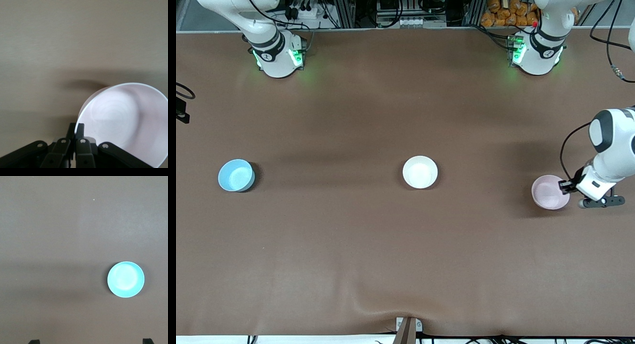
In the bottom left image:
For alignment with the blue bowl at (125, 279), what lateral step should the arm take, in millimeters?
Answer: right: 91mm
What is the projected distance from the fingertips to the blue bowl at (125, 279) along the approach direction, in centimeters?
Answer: 43.0cm
